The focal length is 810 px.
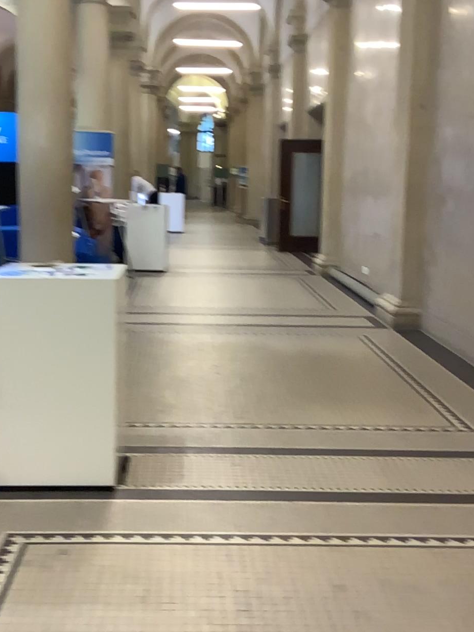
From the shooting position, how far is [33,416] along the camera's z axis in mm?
3719

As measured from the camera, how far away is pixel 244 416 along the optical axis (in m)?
4.91

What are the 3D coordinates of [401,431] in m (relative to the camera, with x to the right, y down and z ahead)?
(0.94, 0.66, 4.75)

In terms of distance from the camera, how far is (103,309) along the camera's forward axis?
145 inches

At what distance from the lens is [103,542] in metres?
3.27

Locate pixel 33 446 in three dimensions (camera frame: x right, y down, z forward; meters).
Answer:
(-0.93, 0.60, 3.74)

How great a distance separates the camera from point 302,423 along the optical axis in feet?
15.8

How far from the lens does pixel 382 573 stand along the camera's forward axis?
310cm

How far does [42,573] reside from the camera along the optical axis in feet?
9.85

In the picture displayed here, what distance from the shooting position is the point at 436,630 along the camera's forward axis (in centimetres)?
273

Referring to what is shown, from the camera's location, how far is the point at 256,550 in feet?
10.7

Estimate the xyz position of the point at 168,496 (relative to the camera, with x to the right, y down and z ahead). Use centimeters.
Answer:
(-32, 82, 376)
